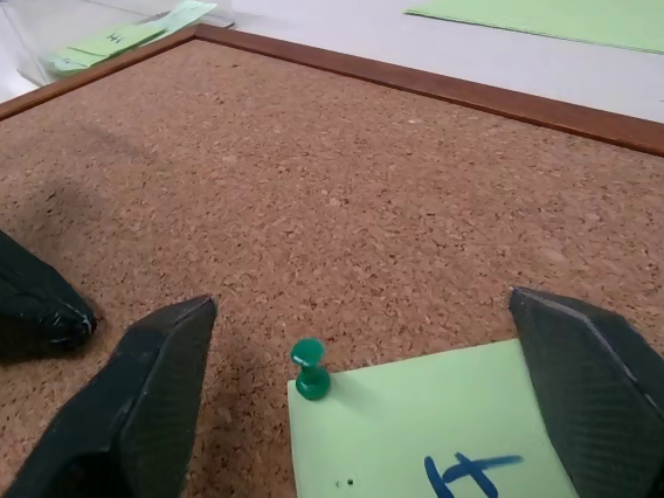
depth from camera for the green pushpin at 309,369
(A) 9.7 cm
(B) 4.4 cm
A

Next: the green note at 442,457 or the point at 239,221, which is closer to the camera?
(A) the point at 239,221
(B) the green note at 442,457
B

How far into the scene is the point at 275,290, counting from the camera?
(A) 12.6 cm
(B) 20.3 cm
A

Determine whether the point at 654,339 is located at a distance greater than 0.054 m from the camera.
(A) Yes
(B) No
A

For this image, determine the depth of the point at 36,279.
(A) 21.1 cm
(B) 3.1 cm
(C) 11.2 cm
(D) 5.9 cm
C

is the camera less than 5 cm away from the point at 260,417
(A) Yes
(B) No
B

